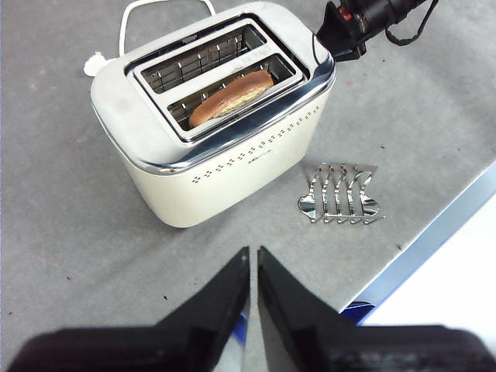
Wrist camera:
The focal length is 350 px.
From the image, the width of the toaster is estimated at 24.6 cm.
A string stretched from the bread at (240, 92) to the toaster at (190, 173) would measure 9.7 cm.
